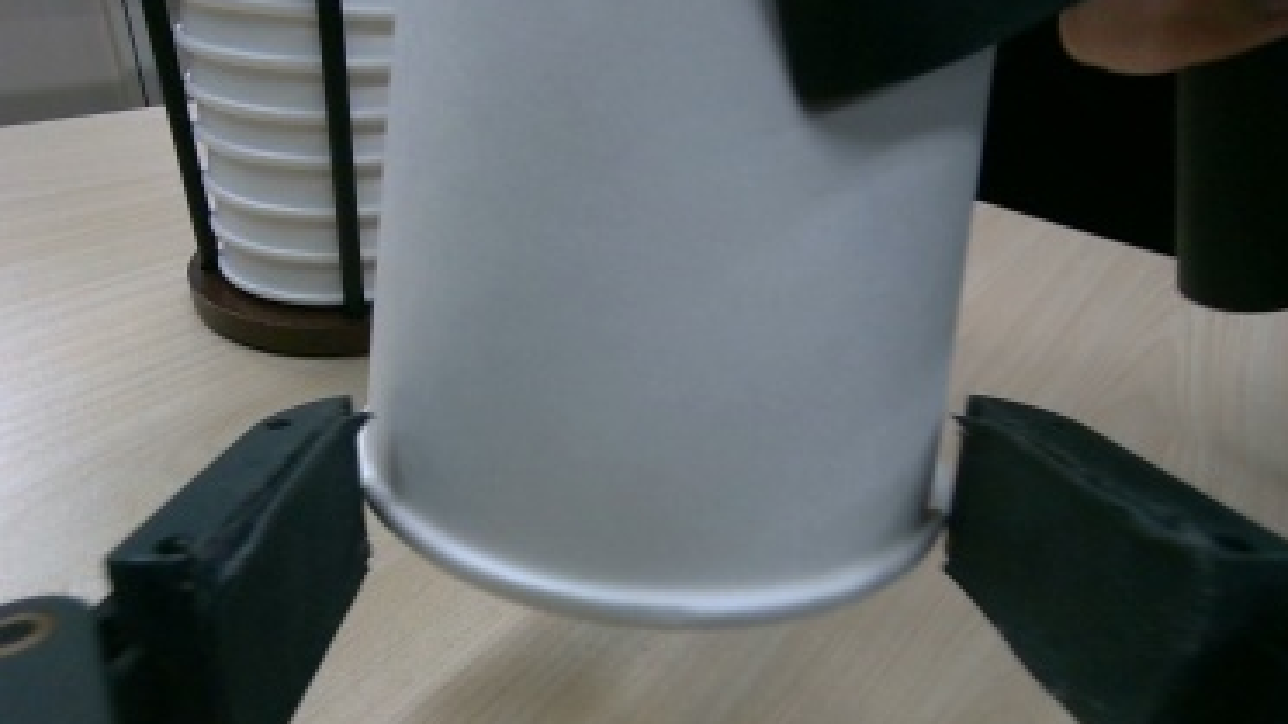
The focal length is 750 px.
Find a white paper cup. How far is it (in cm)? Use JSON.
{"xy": [673, 247], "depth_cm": 7.6}
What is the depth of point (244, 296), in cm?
25.1
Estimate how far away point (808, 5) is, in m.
0.066
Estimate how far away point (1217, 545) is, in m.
0.059
